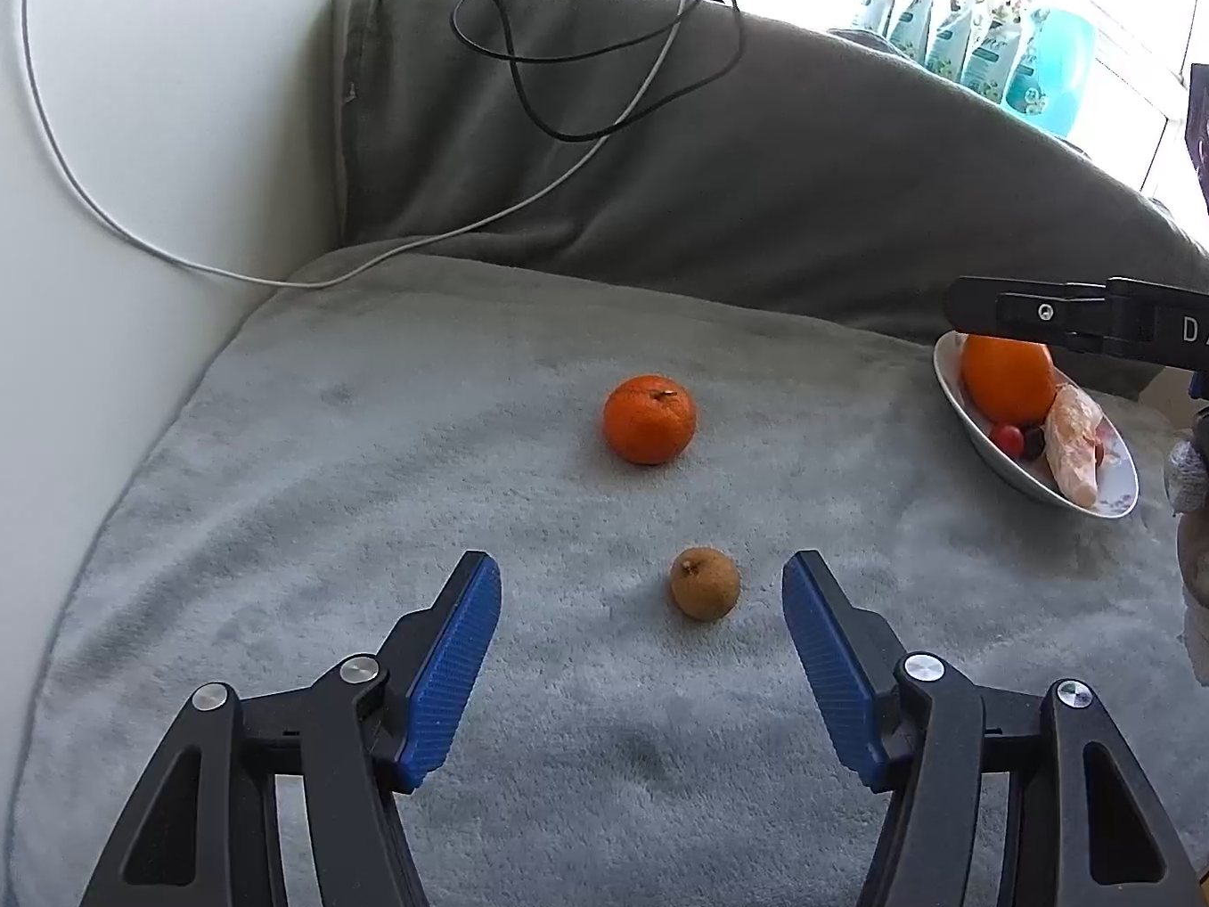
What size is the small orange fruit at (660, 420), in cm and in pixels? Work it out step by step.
Actual span ≈ 4.1 cm
Edge pixels: (602, 420), (696, 420)
Span in the image = 696 - 602 = 94 px
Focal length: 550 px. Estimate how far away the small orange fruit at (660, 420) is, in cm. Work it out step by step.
Distance = focal length * actual span / span in the image = 550 * 4.1 / 94 = 24.0 cm
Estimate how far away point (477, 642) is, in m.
0.097
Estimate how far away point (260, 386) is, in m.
0.229
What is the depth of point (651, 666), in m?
0.174
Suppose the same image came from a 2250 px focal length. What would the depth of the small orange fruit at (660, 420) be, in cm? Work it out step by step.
Distance = focal length * actual span / span in the image = 2250 * 4.1 / 94 = 98.1 cm
